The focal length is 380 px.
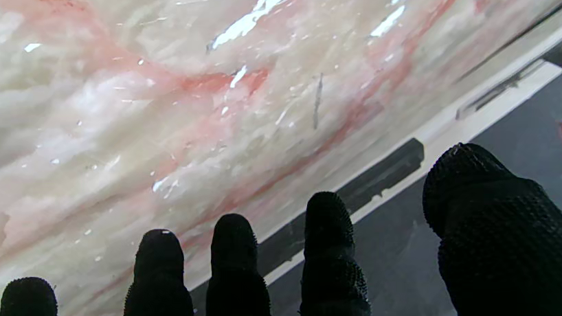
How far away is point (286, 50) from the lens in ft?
0.803

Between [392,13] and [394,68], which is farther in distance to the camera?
[394,68]

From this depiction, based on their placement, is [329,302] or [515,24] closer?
[329,302]

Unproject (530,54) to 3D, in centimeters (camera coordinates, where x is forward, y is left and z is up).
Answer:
(69.5, -43.3, 18.1)

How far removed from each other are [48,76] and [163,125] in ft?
0.265

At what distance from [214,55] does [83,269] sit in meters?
0.218

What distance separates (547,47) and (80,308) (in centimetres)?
82.4

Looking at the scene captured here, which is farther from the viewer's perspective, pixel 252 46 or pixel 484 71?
pixel 484 71

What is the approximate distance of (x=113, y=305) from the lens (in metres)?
0.424

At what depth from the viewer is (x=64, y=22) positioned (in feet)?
0.428

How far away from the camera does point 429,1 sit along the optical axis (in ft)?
1.099

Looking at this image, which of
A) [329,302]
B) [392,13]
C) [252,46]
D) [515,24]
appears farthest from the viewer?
[515,24]

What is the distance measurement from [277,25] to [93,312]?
0.366 meters

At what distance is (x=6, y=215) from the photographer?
0.615 feet

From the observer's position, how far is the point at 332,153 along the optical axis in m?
0.521

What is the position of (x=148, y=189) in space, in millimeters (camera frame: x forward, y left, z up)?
(267, 97, -23)

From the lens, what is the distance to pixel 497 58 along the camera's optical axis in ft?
2.285

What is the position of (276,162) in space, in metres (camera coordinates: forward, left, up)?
(0.402, 0.006, -0.005)

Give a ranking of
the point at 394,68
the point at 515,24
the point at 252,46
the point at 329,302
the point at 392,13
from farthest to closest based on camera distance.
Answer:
the point at 515,24 → the point at 394,68 → the point at 392,13 → the point at 252,46 → the point at 329,302

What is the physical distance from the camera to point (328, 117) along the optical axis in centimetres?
39.7

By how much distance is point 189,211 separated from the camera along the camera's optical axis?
349 millimetres

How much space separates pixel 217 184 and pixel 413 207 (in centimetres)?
34.3

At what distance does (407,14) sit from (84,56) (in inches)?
10.57
